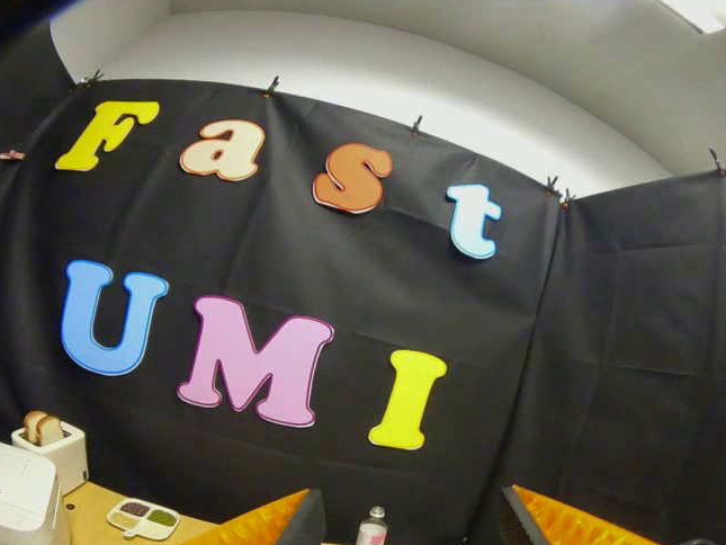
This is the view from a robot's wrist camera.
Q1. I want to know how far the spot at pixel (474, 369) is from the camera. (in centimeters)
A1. Estimated at 93.5 centimeters.

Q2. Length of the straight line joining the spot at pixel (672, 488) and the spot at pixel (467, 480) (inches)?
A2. About 23.6 inches.

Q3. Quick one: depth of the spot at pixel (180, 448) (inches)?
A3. The depth is 29.7 inches.

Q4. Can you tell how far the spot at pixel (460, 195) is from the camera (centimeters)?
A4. 104.8 centimeters.

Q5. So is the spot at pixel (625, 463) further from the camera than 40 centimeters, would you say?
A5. yes

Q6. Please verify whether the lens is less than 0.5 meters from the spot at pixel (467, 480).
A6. no

